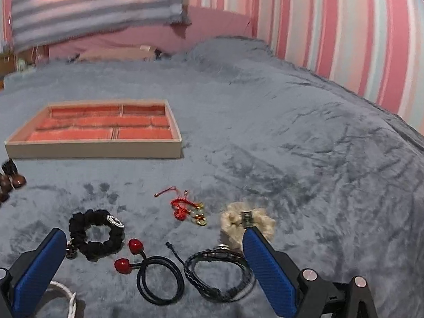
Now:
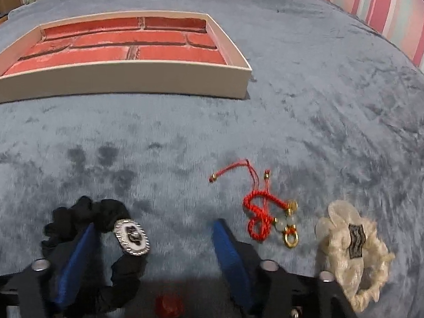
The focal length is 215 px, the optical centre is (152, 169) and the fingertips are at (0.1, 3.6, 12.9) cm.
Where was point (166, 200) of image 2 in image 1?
[133, 205]
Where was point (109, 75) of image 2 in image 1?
[103, 148]
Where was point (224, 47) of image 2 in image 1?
[172, 127]
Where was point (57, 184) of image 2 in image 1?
[80, 199]
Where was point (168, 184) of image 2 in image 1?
[134, 199]
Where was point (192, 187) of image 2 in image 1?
[146, 199]
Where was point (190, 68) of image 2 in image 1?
[146, 143]
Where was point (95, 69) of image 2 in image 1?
[93, 144]
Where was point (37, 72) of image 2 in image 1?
[56, 143]
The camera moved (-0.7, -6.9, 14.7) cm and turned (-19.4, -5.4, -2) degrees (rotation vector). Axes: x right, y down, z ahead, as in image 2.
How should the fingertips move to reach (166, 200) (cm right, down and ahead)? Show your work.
Match in image 1: (133, 205)
Lens distortion: small
Corrected for the turn = (133, 205) rotated by (19.4, 5.4, 2) degrees = (154, 131)
Disparity in y = 131 - 200 = -69 px
Pixels from centre = 131 - 169 = -38 px
Depth = (focal length * move down - pixels from centre * move ahead) / disparity = (215 * (-6.9) - (-38) * 14.7) / (-69) = (-1483.5 - (-558.6)) / (-69) = -924.9 / (-69) = 13.4 cm
Right of the camera = (x - centre x) * depth / focal length = (166 - 152) * 13.4 / 215 = 0.9 cm
Down from the camera = (y - centre y) * depth / focal length = (200 - 169) * 13.4 / 215 = 1.9 cm
From the fingertips = (right, down, depth) - fingertips = (0.9, 1.9, 13.4) - (0.1, 3.6, 12.9) = (0.8, -1.7, 0.5) cm
Would the fingertips close on that exact spot? maybe
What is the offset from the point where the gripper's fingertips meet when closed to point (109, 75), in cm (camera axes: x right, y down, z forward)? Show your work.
Match in image 1: (103, 148)
Lens distortion: too large to triangulate
Estimated depth ~ 17.8 cm
Right of the camera ~ -3.9 cm
Down from the camera ~ -8.5 cm
From the fingertips = (right, down, depth) - fingertips = (-3.9, -8.5, 17.8) - (0.1, 3.6, 12.9) = (-4.0, -12.1, 4.9) cm
Would the fingertips close on that exact spot? no
